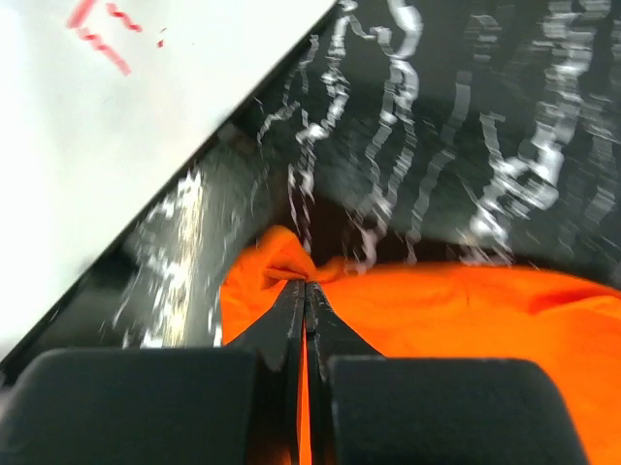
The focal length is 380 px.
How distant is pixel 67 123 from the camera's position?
199 mm

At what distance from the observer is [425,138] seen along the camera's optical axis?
293 mm

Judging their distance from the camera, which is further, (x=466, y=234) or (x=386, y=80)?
(x=466, y=234)

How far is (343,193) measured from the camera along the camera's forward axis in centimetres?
29.9

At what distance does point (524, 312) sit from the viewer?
30.7 centimetres

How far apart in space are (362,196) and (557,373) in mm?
210

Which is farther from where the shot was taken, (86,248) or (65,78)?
(86,248)

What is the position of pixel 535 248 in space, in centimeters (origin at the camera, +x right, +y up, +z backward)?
(19.4, -1.1, -32.6)

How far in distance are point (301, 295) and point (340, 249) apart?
7.57 inches

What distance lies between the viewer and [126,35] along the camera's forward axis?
187 mm

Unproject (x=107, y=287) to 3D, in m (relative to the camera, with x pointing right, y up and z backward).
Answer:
(-0.164, -0.041, -0.302)

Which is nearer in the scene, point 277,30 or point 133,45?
point 133,45

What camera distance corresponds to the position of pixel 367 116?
0.936 feet

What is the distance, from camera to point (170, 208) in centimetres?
29.0

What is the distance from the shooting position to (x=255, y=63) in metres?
0.240

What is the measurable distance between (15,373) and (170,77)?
284 millimetres

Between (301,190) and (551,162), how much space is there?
207mm

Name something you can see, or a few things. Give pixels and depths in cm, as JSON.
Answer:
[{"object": "whiteboard", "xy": [147, 116], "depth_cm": 22.1}]
